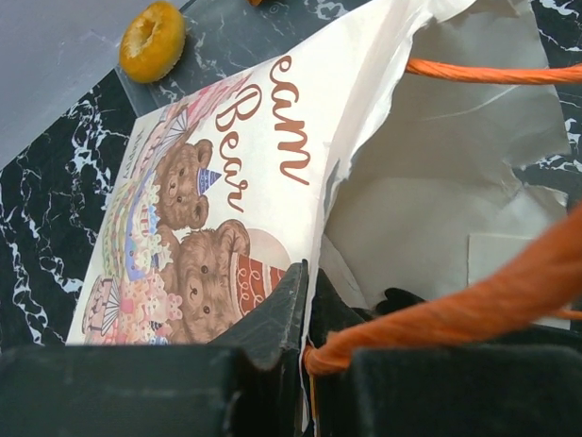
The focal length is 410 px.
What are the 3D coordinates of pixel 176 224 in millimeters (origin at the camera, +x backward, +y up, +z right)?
(-208, -3, -57)

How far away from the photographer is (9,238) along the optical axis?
50.0 cm

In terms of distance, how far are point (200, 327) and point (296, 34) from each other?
13.63 inches

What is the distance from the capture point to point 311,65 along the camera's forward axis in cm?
16.9

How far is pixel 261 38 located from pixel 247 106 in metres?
0.29

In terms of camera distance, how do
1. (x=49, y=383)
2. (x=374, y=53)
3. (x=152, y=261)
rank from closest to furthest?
(x=49, y=383)
(x=374, y=53)
(x=152, y=261)

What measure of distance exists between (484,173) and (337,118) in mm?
132

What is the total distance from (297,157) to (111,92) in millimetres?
436

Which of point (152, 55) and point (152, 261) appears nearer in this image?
point (152, 261)

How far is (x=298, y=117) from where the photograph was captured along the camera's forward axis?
0.556 feet

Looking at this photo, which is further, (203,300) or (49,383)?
(203,300)

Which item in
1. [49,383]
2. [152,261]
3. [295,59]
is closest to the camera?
[49,383]

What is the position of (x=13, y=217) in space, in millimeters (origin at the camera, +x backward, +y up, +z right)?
(-511, 1, -337)

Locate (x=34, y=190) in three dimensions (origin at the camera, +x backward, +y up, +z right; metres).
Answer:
(-0.513, 0.034, -0.313)

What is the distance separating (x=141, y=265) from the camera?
0.22 meters

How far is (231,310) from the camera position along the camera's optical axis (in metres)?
0.17

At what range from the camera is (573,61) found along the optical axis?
300mm

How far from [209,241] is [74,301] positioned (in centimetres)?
30.9

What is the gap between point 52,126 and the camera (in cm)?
54.2

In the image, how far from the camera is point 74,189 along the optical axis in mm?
482

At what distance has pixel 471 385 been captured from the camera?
30 millimetres

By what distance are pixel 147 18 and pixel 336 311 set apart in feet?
1.59
